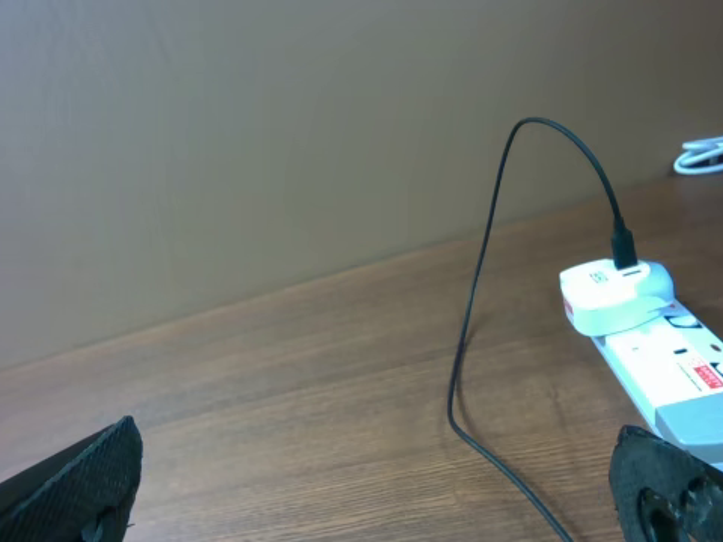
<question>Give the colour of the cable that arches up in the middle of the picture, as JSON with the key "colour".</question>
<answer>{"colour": "black"}</answer>
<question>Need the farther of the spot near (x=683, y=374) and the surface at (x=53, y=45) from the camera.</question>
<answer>the surface at (x=53, y=45)</answer>
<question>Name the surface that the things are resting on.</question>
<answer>A brown wood-grain tabletop</answer>
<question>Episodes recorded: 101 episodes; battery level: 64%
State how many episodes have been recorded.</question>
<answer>101 episodes</answer>
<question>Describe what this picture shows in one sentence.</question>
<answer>A black cable runs from a white plug-in adapter on a power strip across a brown wooden surface beside a plain wall, with dark gripper fingers at the lower corners.</answer>
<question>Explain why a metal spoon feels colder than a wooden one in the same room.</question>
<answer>Metal conducts heat away from your hand faster than wood does.</answer>
